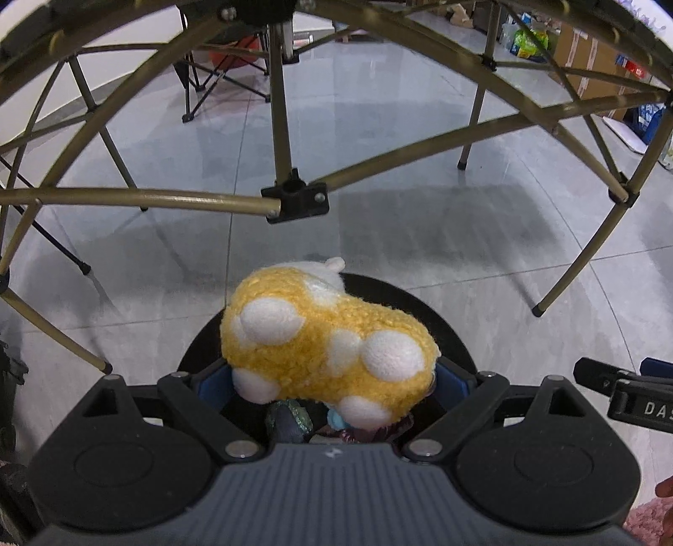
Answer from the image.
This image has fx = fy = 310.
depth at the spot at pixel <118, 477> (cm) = 4
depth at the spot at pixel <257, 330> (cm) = 12
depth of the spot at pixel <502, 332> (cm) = 49
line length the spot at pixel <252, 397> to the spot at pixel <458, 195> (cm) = 69
